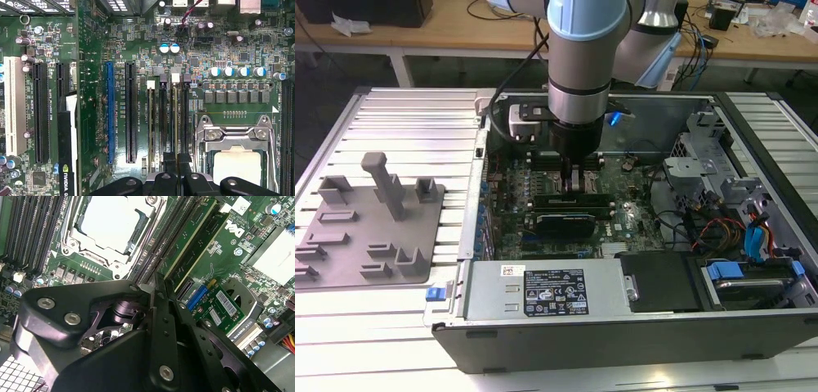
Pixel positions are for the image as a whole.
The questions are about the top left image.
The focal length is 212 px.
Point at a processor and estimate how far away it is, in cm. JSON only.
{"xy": [235, 165], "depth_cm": 19.0}
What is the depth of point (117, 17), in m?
0.192
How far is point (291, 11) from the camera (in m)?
0.190
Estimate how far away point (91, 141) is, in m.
0.142
